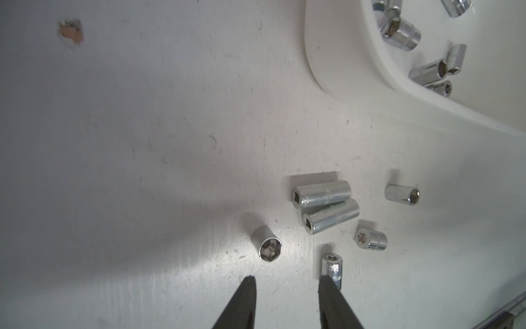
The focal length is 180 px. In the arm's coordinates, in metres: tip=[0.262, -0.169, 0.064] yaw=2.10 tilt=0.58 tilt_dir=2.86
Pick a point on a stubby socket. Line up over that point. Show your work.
Stubby socket: at (268, 244)
Going straight down, the gripper lands at: (251, 244)
Offset right in the image ~ 0.011 m
Offset up in the image ~ -0.001 m
Image right, in the arm's axes = (cos(yaw), sin(yaw)) = (cos(2.10), sin(2.10)) = (-0.505, 0.863)
Image up, in the arm's axes = (-sin(yaw), cos(yaw)) = (-0.863, -0.505)
Move = offset right * image right + offset up * image up = 0.011 * (-0.505, 0.863) + (-0.001) * (-0.863, -0.505) = (-0.005, 0.010) m
New position = tip + move = (0.262, -0.169) + (-0.005, 0.010) = (0.257, -0.159) m
Length of the move = sqrt((-0.005)**2 + 0.010**2) = 0.011 m
Lined up already (within 0.02 m)? 0.011 < 0.02, so yes
